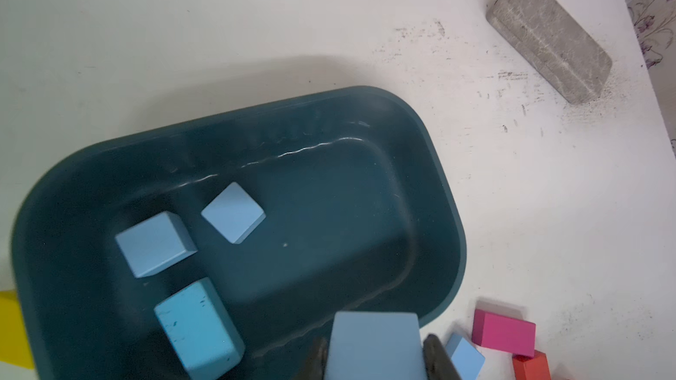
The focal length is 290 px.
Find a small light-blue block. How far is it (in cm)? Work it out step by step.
Position in the image: (192, 315)
Opposite edges: (179, 291), (223, 373)
Apparent span = sqrt((223 - 179)**2 + (373 - 291)**2) = 93 px
Actual span ~ 5.7 cm
Distance from the camera = focal length * actual span / apparent span = 290 * 5.7 / 93 = 17.8 cm
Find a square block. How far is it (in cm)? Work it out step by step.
Position in the image: (233, 213)
Opposite edges: (217, 196), (251, 231)
Apparent span = sqrt((251 - 217)**2 + (231 - 196)**2) = 49 px
Actual span ~ 3.2 cm
Distance from the camera = focal length * actual span / apparent span = 290 * 3.2 / 49 = 18.9 cm
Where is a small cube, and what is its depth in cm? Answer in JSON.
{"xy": [466, 358], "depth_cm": 25.5}
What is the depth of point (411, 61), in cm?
31.1
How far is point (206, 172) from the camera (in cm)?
22.5
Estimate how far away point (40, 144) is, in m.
0.203
